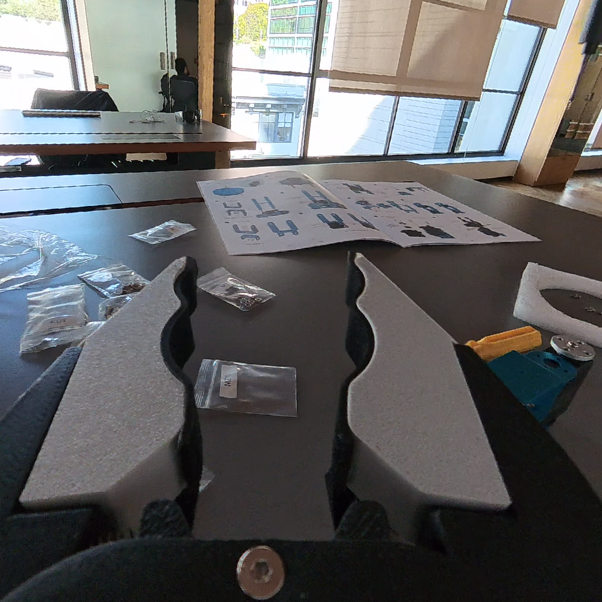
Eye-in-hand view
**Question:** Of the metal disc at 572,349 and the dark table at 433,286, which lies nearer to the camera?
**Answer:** metal disc

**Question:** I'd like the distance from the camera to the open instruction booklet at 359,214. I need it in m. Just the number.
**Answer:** 0.538

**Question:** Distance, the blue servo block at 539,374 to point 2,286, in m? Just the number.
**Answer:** 0.367

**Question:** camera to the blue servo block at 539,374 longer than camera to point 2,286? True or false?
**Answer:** false

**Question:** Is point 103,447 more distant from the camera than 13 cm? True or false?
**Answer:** false

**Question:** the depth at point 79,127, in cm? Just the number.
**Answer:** 134.2

